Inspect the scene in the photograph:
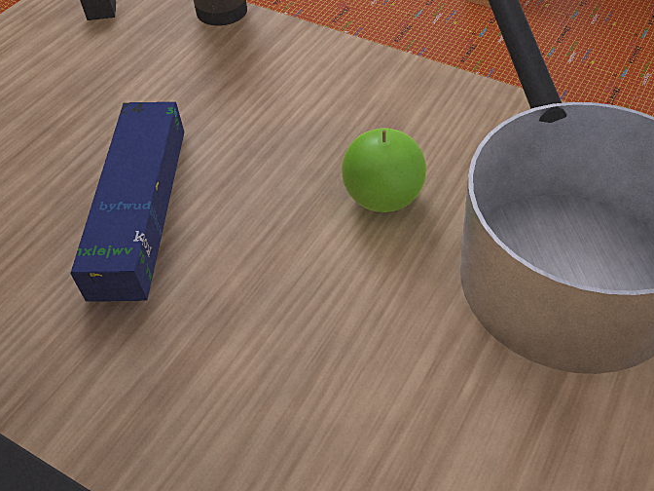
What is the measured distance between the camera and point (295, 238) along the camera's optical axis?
0.577 meters

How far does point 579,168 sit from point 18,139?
483 mm

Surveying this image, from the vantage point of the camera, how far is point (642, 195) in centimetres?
54.7

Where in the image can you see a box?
[129, 205]

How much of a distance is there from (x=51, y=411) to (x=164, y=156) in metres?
0.215

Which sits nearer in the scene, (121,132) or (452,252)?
(452,252)

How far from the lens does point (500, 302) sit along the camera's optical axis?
18.69 inches

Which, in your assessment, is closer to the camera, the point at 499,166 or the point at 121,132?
the point at 499,166

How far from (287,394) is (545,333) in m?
0.174

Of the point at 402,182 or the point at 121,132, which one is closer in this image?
the point at 402,182

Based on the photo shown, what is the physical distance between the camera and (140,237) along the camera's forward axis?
1.769ft

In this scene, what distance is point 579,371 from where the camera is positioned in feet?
1.592

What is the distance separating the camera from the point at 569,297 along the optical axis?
0.426m

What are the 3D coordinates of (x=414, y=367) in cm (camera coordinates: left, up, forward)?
(-5.9, -8.3, 49.8)

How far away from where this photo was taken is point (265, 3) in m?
2.254

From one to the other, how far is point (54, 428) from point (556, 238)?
14.99 inches

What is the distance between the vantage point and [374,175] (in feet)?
1.788

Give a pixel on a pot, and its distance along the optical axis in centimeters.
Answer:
[588, 224], 56.3 centimeters

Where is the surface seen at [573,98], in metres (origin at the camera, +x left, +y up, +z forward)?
(-0.650, 0.386, 1.902)
